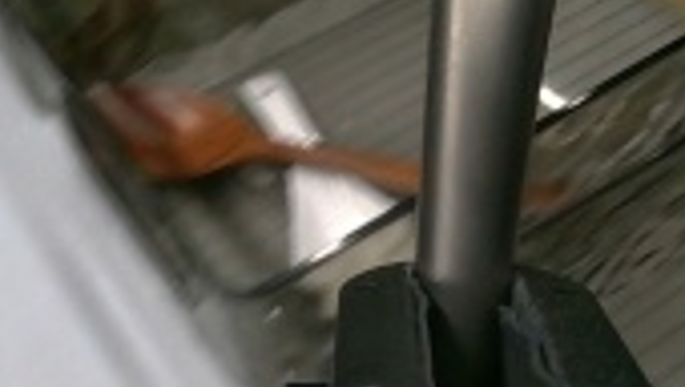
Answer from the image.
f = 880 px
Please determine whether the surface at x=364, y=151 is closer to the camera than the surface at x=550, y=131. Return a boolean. false
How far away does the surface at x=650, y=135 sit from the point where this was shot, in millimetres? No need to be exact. around 280 mm
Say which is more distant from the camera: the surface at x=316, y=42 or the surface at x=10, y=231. the surface at x=316, y=42
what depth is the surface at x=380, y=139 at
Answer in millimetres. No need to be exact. around 341 mm
